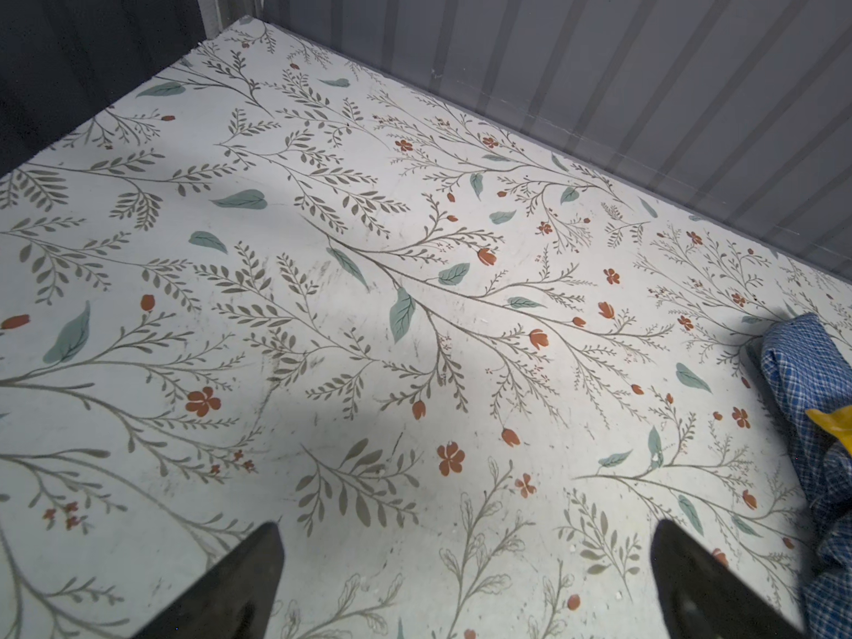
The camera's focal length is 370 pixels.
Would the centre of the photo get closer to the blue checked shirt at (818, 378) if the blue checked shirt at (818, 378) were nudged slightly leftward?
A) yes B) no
A
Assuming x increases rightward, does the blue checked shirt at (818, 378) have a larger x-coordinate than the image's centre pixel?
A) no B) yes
B
